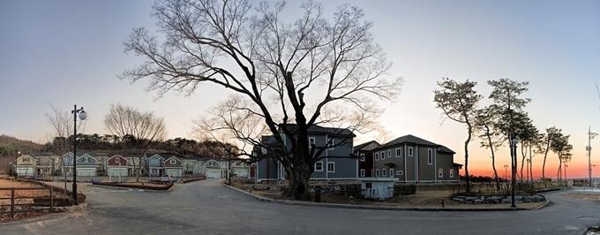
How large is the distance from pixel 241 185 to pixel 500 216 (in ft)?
121

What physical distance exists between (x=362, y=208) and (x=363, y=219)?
7.30 metres

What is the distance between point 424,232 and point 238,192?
28.1 metres

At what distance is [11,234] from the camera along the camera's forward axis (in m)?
14.5

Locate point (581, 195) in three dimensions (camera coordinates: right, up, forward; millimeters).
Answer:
(26676, -7389, 47375)

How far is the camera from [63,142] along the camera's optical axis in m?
42.5

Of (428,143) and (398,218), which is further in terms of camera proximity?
(428,143)

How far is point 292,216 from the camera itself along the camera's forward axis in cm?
2086

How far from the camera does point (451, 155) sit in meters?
63.8

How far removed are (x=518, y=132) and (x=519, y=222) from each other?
105 feet

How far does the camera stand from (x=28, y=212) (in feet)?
63.8

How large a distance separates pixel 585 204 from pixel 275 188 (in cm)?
2495

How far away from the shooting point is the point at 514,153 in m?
33.2

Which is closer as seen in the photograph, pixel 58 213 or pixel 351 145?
pixel 58 213

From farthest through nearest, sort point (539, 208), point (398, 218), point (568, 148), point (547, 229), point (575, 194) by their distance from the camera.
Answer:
point (568, 148)
point (575, 194)
point (539, 208)
point (398, 218)
point (547, 229)

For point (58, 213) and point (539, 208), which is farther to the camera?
point (539, 208)

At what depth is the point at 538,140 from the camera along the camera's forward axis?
67500 mm

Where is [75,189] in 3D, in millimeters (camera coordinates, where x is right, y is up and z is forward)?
(-10702, -3427, 23859)

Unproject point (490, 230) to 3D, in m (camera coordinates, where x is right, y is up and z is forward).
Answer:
(6.68, -3.95, 17.58)

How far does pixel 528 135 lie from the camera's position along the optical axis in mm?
54344

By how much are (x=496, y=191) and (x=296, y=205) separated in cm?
2248

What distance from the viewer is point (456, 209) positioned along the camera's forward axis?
1130 inches

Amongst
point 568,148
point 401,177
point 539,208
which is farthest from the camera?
point 568,148
